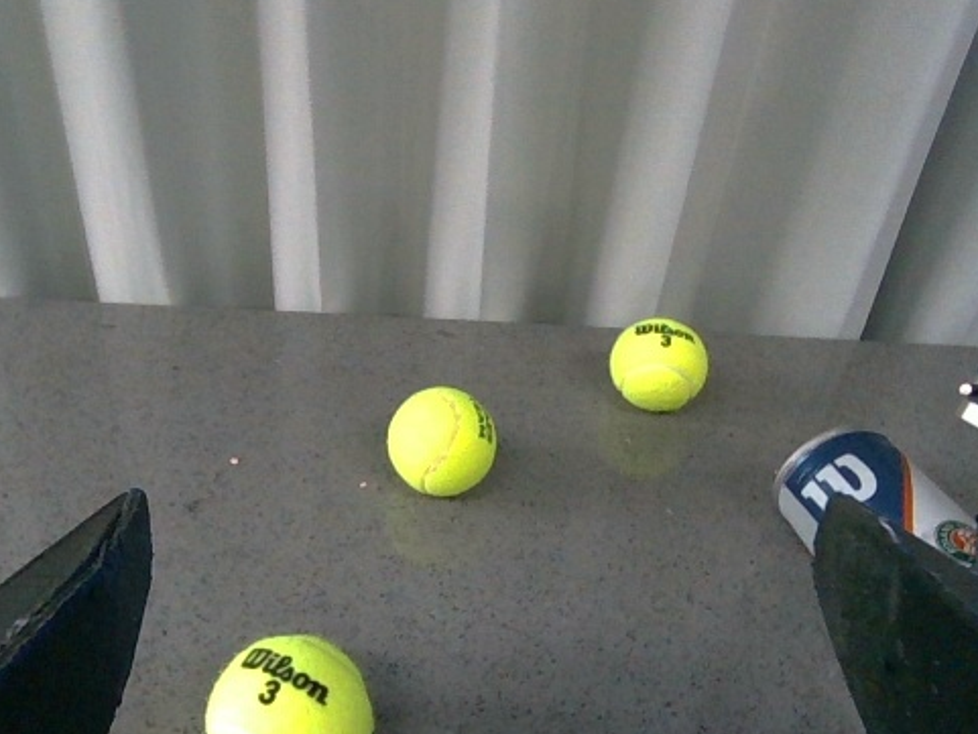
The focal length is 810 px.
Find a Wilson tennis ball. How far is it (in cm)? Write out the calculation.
Position in the image: (657, 354)
Endpoints: (610, 364), (708, 364)
Apparent size = 708 - 610 = 98 px
Actual size ≈ 6.8 cm
Distance from the camera = focal length × actual size / apparent size = 810 × 6.8 / 98 = 56.2 cm
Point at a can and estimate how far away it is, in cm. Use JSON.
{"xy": [857, 464], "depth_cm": 42.0}
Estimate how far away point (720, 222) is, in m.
0.674
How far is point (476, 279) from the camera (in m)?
0.693
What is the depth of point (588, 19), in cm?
59.3
